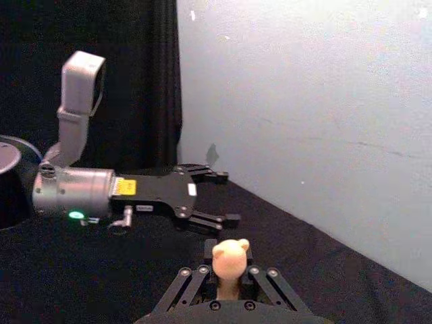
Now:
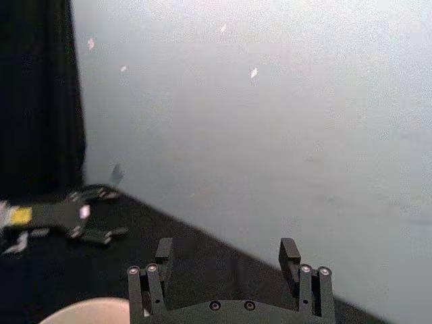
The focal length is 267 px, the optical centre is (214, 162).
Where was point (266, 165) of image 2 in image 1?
[428, 146]
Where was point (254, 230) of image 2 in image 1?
[393, 234]
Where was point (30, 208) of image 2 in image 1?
[135, 181]
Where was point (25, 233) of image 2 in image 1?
[130, 208]
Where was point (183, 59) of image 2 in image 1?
[303, 13]
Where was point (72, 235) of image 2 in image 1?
[180, 215]
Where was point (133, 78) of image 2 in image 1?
[237, 47]
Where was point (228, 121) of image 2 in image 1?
[366, 88]
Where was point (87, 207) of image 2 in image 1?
[193, 185]
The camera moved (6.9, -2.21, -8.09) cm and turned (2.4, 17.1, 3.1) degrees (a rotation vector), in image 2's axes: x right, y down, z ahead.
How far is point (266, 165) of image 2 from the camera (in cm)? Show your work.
In image 1: (428, 146)
Lens distortion: small
With the camera's turn undone = (428, 146) rotated by (-2.4, -17.1, -3.1) degrees = (319, 151)
Shift in x = 319 − 266 = 53 px
Pixels from centre = 319 − 214 = 105 px
Depth = (focal length × move right − pixels from centre × move ahead) / shift = (267 × 6.9 − 105 × (-8.09)) / 53 = (1842.3 − (-849.45)) / 53 = 2691.75 / 53 = 50.8 cm
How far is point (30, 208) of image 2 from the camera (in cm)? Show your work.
In image 1: (135, 181)
Lens distortion: small
With the camera's turn undone = (135, 181) rotated by (-2.4, -17.1, -3.1) degrees = (38, 203)
Shift in x = 38 − 30 = 8 px, too small to triangulate
Depth by eye ≈ 36.3 cm
